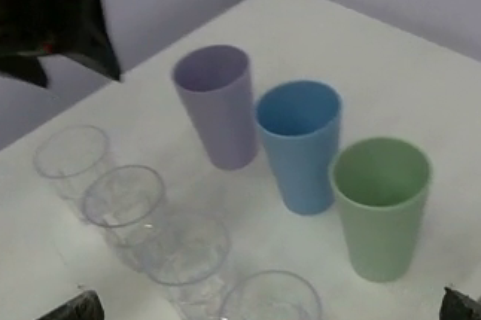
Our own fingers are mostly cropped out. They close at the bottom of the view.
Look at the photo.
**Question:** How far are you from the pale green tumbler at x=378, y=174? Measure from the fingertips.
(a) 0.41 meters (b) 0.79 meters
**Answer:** (a)

